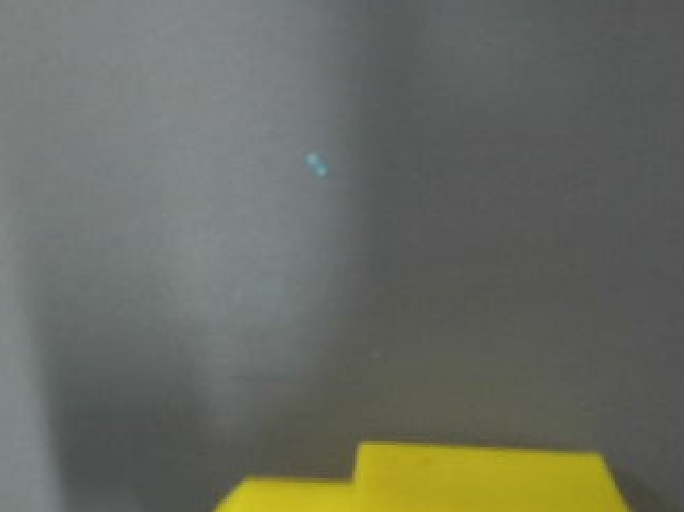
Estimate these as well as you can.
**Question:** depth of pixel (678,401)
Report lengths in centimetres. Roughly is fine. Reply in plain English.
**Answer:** Measured from the camera, pixel (678,401) is 15 cm away.

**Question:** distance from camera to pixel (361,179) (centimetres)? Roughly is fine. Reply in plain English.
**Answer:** Pixel (361,179) lies at roughly 15 cm from the camera.

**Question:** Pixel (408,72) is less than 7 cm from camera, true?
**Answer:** No

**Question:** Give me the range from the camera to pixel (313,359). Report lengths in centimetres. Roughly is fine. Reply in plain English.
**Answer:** Pixel (313,359) appears at a camera distance of 16 cm.

